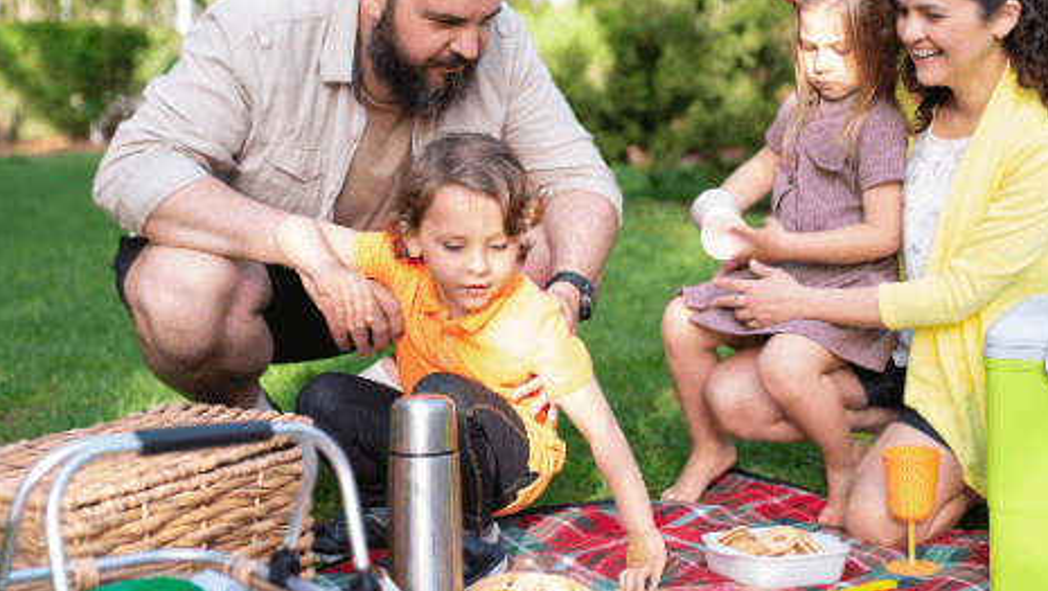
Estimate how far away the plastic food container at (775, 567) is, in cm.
261.3
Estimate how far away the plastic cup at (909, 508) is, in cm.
264.1
